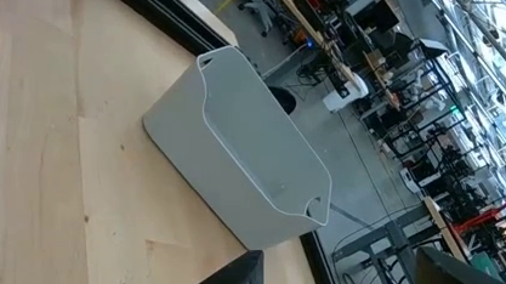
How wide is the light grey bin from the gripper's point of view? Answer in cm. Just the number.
18.0
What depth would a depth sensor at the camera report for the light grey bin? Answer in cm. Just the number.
37.0
